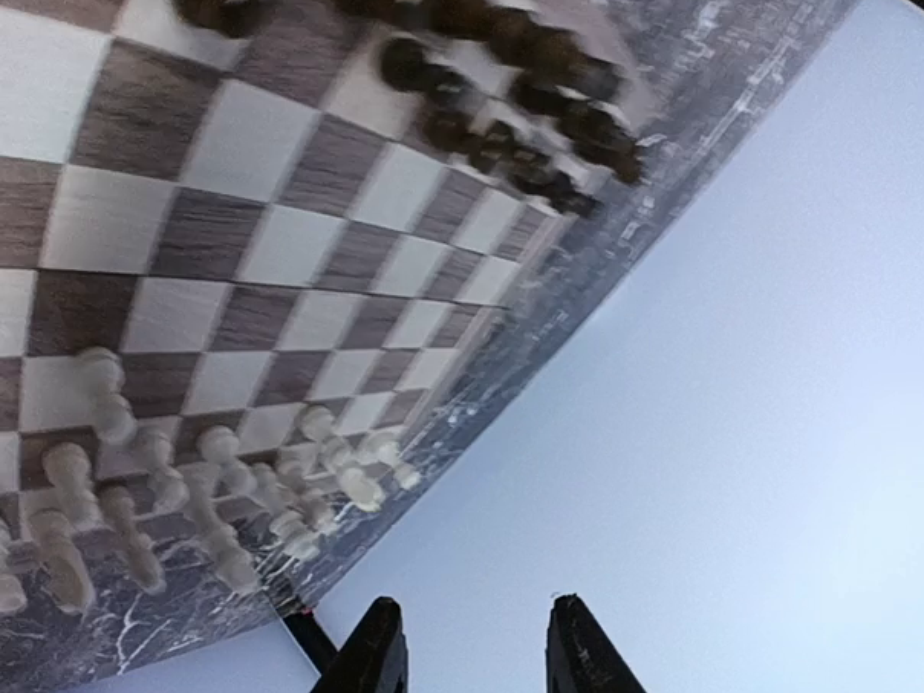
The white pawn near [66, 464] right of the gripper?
no
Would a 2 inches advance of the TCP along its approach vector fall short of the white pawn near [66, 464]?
no
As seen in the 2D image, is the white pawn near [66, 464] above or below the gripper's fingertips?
above
